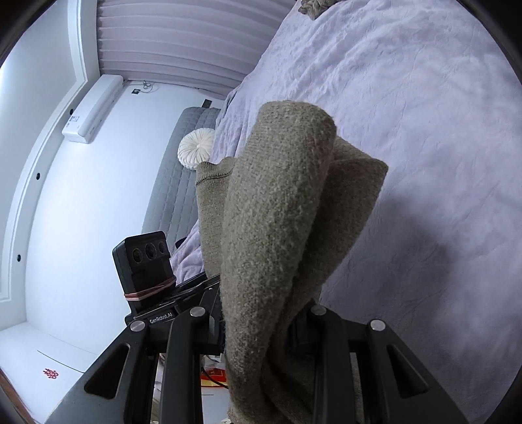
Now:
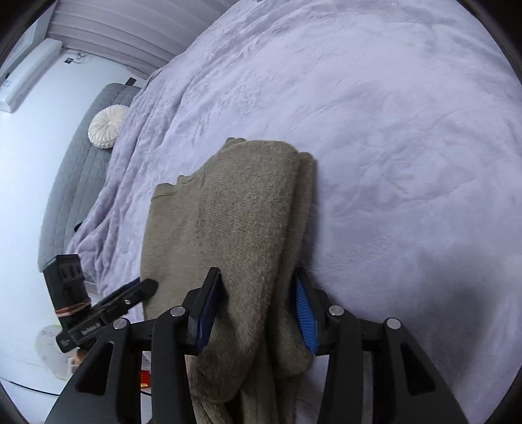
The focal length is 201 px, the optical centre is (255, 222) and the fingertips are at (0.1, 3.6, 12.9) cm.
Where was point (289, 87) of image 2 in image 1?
[385, 141]
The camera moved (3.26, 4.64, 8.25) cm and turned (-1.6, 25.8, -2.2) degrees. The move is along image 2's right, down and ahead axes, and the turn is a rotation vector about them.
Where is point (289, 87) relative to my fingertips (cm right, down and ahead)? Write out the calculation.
Match in image 1: (385, 141)
Lens distortion: too large to triangulate
Depth: about 20.3 cm
Right of the camera: about 4.2 cm
Down from the camera: about -16.5 cm
Offset = (right, down, depth) - fingertips = (4.2, -16.5, 20.3) - (0.1, 3.6, 12.9) = (4.1, -20.1, 7.4) cm
Would closing now pinch that exact spot? no
